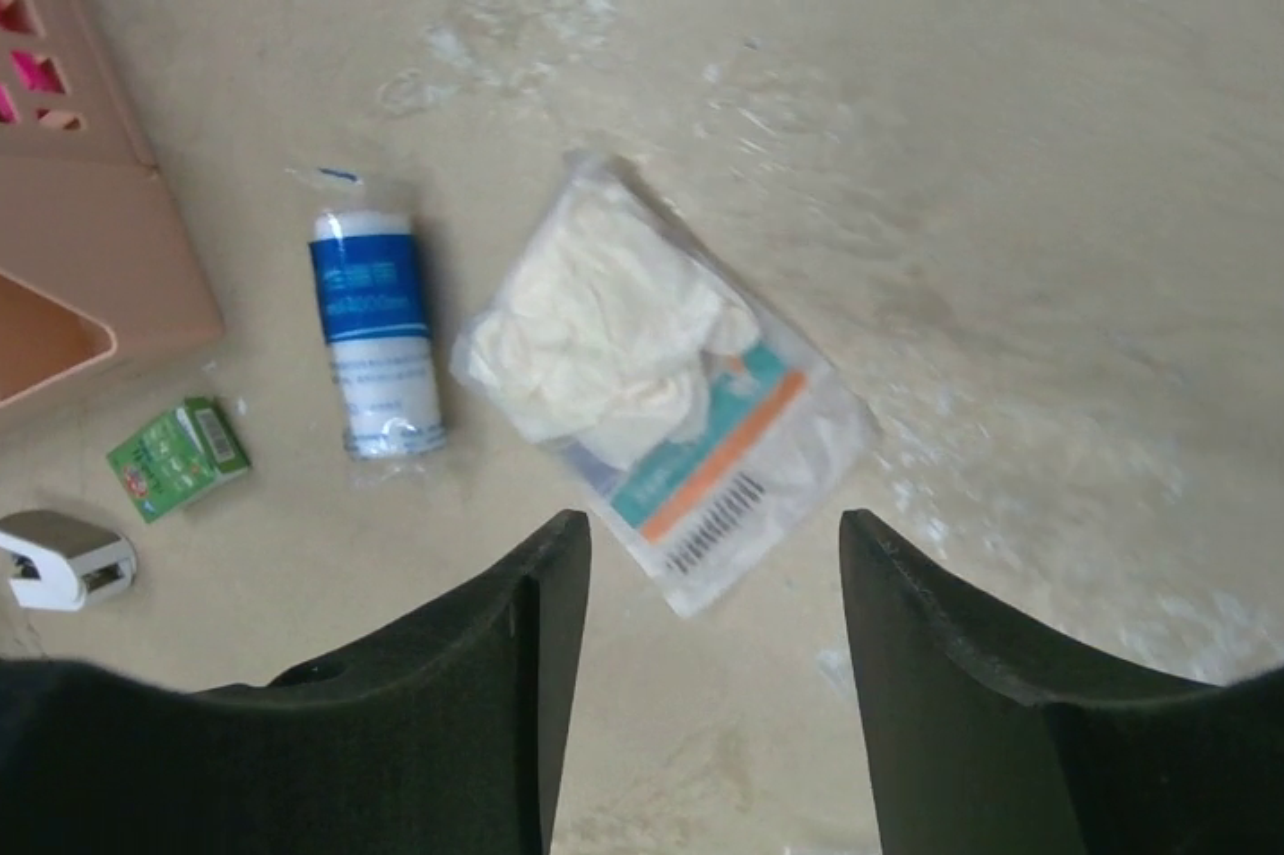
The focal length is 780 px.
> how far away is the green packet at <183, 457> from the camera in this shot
Looks like 12.2 inches.
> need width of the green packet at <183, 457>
Roughly 1.4 inches.
